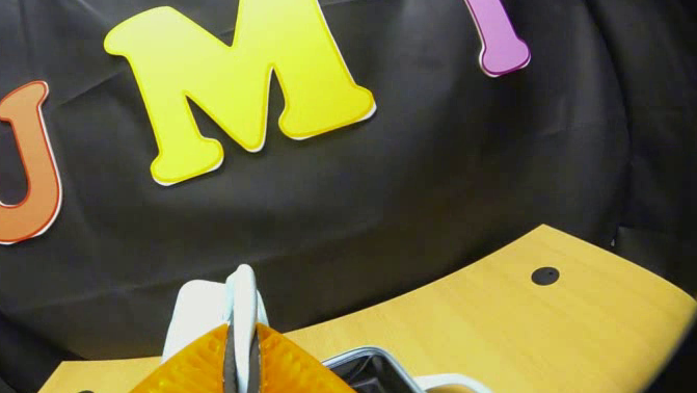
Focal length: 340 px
The z-distance from the camera to point <337, 309> is 21 in.
In camera coordinates, point <285, 153> has a depth of 17 in.
Looking through the camera, point <313, 98> is about 17 in away.
Depth comparison of point <414, 322> and point <263, 113>: the farther is point <414, 322>.
Point <313, 98> and point <285, 139> sit about 3 in from each other.
The photo places point <285, 139> at a depth of 17 in.
Point <143, 243> appears at a camera distance of 16 in.
Between point <285, 153> and point <337, 309>, the distance is 12 in.
